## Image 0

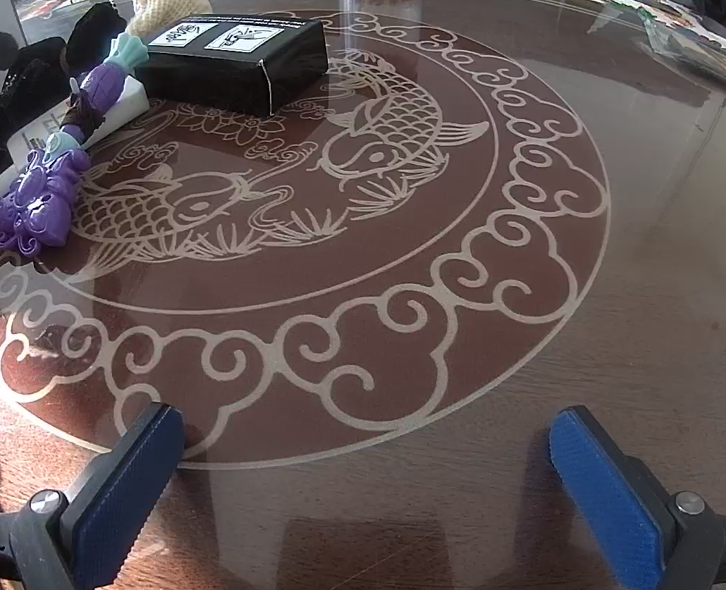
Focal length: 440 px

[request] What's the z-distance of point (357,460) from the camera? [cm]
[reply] 11.1 cm
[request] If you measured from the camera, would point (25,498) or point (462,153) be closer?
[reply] point (25,498)
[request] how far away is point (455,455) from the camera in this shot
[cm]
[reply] 11.1 cm
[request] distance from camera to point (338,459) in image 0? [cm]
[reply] 11.1 cm
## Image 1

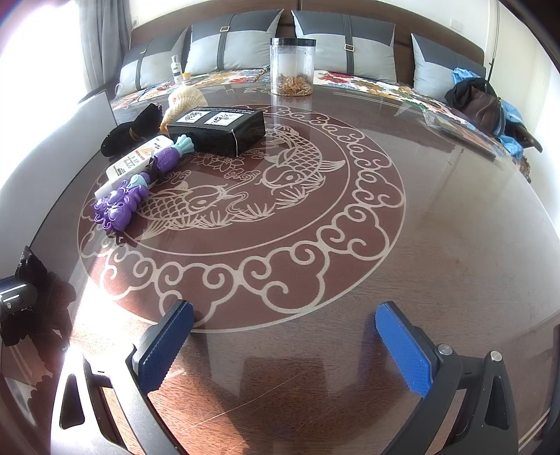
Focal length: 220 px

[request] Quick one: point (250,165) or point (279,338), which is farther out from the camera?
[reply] point (250,165)
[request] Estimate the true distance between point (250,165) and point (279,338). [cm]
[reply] 15.4 cm
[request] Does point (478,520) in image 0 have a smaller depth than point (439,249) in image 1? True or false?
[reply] true
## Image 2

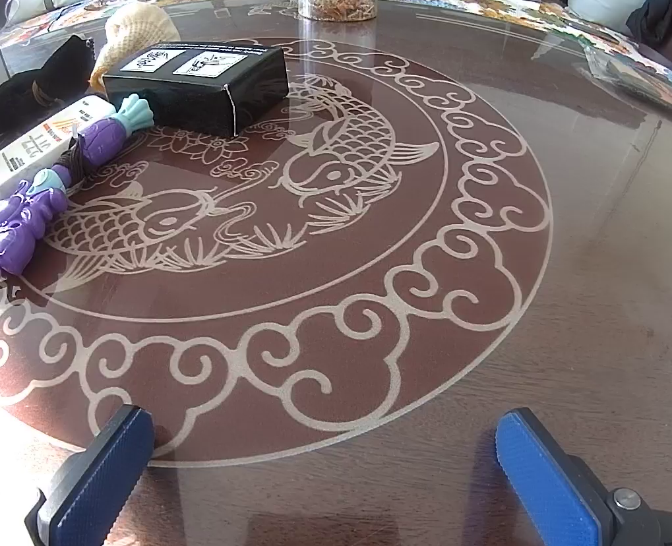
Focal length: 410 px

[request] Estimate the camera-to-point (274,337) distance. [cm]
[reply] 13.2 cm
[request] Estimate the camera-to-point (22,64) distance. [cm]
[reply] 35.5 cm
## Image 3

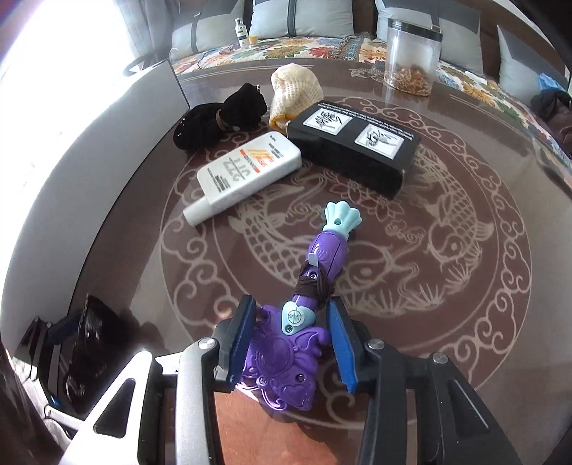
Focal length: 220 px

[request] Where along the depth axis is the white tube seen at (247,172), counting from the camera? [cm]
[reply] 16.8 cm
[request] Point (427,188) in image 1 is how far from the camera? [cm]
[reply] 18.2 cm
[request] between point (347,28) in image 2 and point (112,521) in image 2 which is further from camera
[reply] point (347,28) in image 2
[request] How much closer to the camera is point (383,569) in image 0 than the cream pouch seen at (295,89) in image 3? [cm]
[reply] 8.5 cm
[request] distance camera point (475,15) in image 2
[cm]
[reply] 41.1 cm
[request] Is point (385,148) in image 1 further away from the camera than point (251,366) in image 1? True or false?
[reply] true
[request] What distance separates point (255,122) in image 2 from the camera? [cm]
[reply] 21.5 cm
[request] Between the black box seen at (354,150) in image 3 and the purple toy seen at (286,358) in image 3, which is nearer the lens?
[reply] the purple toy
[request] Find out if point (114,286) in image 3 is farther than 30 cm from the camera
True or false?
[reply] false
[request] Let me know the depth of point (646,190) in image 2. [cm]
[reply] 20.0 cm
